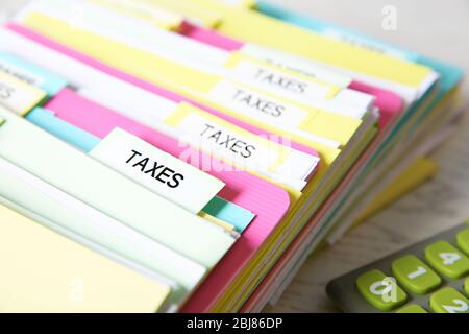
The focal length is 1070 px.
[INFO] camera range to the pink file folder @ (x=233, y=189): 63.7 centimeters
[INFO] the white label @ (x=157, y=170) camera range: 62.9 centimeters
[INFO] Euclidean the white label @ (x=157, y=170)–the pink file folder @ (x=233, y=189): 4.7 centimeters
